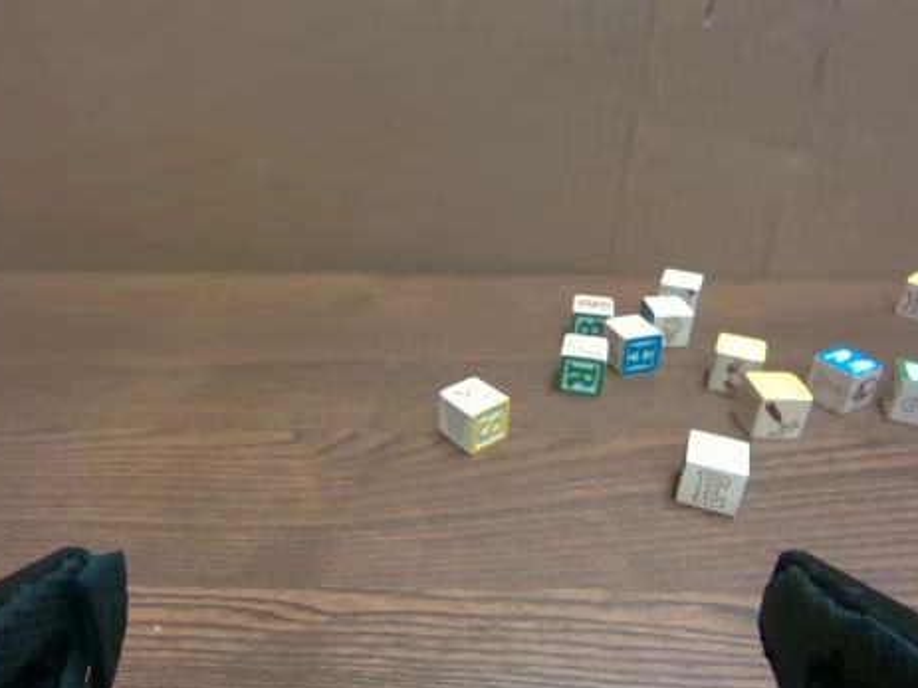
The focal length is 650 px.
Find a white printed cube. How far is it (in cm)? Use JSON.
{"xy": [470, 403], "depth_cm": 38.0}
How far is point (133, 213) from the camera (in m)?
0.650
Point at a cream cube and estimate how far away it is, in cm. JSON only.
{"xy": [740, 349], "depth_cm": 43.2}
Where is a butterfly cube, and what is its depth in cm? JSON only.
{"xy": [845, 369], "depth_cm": 41.1}
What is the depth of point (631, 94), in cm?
54.7
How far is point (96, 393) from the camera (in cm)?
44.4
